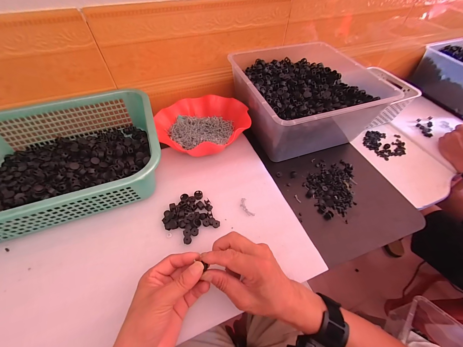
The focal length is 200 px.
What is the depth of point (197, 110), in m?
0.452
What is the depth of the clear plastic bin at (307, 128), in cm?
50.7
